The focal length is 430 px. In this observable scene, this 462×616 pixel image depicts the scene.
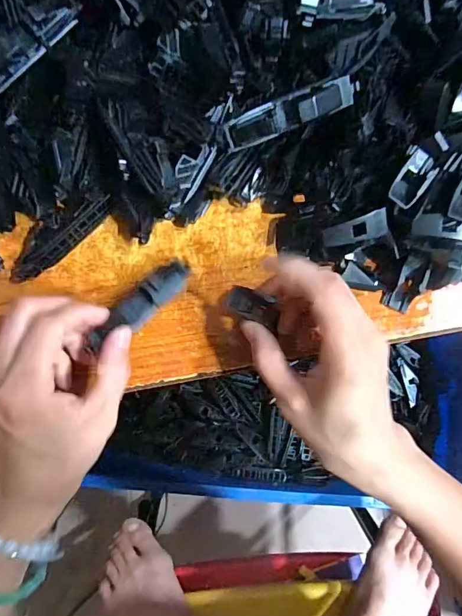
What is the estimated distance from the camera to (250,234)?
29.7 centimetres

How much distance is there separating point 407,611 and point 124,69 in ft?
1.884

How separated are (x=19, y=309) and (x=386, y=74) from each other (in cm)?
24.5

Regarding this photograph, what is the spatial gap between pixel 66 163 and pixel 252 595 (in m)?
0.464

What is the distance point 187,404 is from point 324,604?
0.301 meters

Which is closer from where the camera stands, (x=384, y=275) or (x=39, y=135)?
(x=39, y=135)

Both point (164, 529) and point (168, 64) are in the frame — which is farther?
point (164, 529)

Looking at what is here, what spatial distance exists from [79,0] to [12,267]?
0.161 metres

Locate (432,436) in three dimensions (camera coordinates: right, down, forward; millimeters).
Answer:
(306, 195, 634)

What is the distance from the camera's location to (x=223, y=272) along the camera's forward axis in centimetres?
29.4

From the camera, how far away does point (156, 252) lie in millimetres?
294

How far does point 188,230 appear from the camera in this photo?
297 millimetres

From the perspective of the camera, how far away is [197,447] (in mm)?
614

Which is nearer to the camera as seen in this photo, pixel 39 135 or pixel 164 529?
pixel 39 135

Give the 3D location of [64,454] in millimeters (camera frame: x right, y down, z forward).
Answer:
(-87, 77, 223)

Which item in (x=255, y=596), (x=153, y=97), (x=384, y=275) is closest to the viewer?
(x=153, y=97)

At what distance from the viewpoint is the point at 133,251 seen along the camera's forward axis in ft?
0.959

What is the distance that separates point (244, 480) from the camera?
59.5 centimetres

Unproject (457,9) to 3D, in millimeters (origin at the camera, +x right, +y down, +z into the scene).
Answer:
(131, -173, 255)

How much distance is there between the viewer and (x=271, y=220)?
0.300m

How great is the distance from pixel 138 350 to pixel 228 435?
364 mm

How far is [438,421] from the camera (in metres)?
0.633

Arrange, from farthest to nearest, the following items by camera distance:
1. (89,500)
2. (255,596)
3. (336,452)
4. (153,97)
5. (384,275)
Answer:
(89,500) > (255,596) > (384,275) > (153,97) > (336,452)
